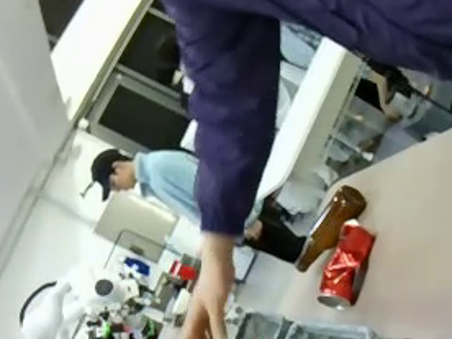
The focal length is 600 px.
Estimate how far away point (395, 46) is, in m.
0.676
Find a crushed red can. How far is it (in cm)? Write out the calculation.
Pixel: (348, 267)
Endpoints: (333, 306), (360, 225)
Size in pixels = √((360 - 333)² + (306 - 225)²) = 85 px
Physical size ≈ 12.3 cm
Distance = focal length × physical size / size in pixels = 600 × 12.3 / 85 = 86.8 cm
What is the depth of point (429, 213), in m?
0.731
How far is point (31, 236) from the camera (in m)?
5.745
